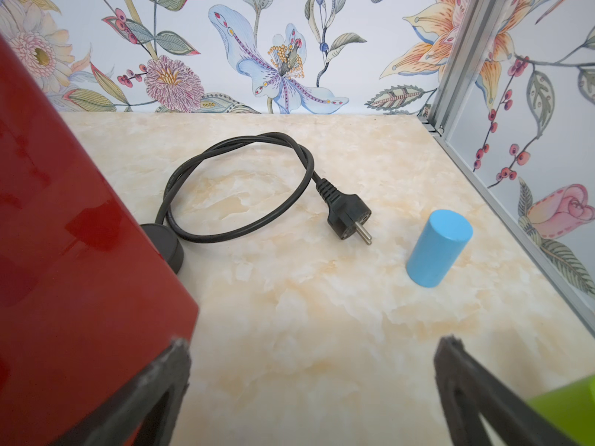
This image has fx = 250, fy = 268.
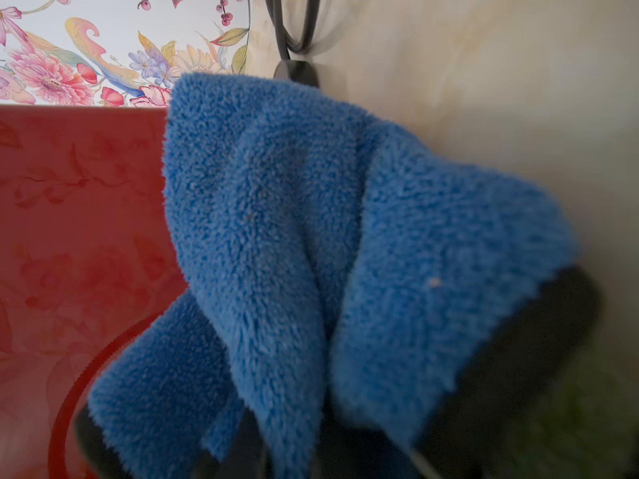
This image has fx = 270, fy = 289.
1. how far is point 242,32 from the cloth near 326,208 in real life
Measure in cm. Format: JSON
{"estimate_cm": 48.4}
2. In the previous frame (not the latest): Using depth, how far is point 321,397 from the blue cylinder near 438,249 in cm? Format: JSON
{"estimate_cm": 12.2}
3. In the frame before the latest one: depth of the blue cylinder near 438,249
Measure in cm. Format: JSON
{"estimate_cm": 17.7}
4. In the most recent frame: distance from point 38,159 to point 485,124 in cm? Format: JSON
{"estimate_cm": 18.0}
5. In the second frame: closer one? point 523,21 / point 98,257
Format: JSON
{"estimate": "point 523,21"}
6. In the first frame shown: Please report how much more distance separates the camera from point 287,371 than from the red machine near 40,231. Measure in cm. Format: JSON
{"estimate_cm": 8.0}
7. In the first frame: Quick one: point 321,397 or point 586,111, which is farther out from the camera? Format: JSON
{"estimate": "point 586,111"}
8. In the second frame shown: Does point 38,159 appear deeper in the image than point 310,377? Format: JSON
{"estimate": true}
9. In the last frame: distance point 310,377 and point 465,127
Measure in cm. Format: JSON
{"estimate_cm": 7.1}
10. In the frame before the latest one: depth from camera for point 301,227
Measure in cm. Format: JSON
{"estimate_cm": 24.7}
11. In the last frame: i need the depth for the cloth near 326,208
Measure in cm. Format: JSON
{"estimate_cm": 7.4}
